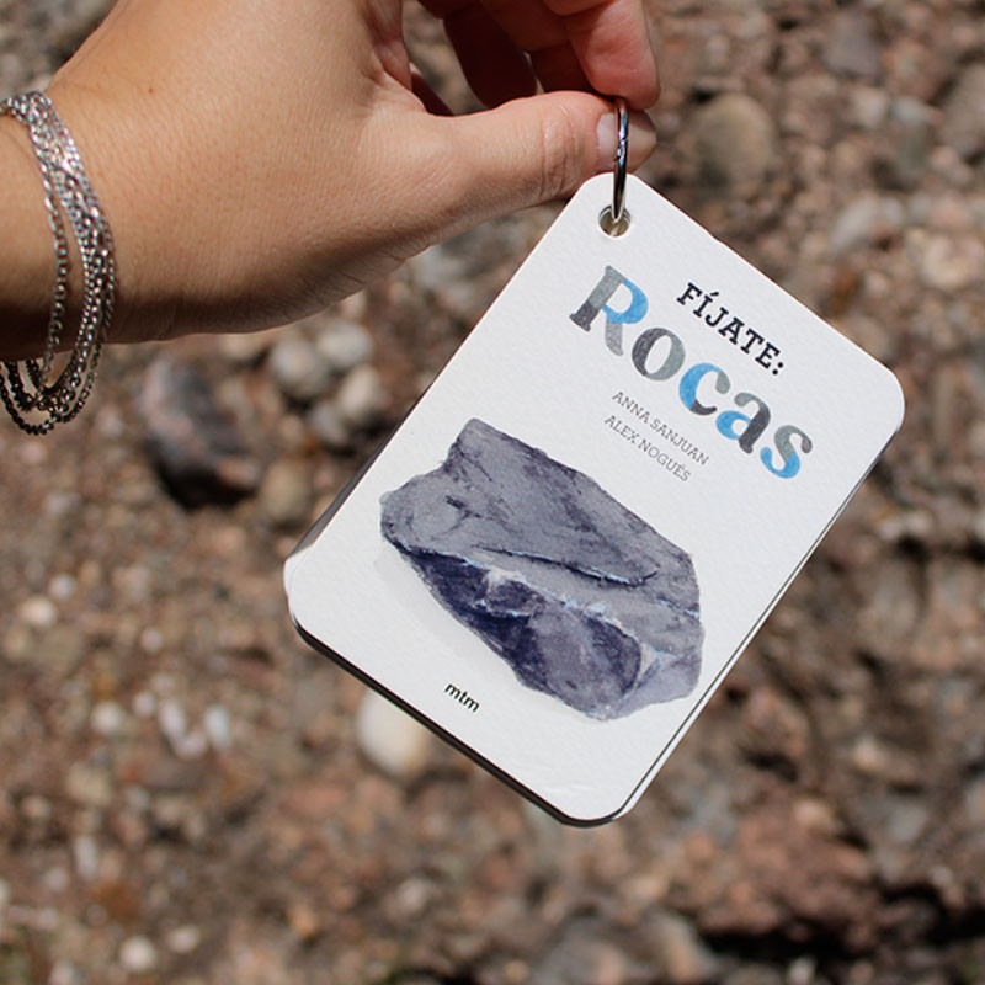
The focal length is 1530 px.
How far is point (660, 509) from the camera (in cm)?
37.9
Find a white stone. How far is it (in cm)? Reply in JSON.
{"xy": [392, 738], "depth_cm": 53.5}
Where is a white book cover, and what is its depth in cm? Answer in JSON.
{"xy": [595, 506], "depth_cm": 37.9}
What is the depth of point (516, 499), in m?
0.381
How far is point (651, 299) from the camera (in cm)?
38.5
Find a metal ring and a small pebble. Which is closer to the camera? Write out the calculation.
Metal ring: at (621, 164), depth ≈ 38.8 cm
Small pebble: at (735, 143), depth ≈ 58.3 cm
Compare the depths: 38.8 < 58.3
Closer: metal ring
